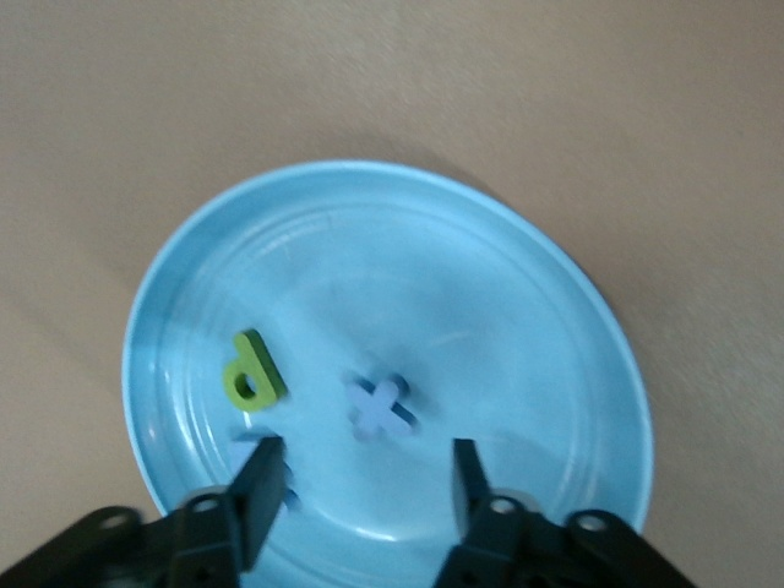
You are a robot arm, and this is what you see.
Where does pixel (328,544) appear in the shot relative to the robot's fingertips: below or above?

Below.

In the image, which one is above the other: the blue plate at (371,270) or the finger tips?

The blue plate at (371,270).

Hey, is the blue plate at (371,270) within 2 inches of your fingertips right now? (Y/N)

N.

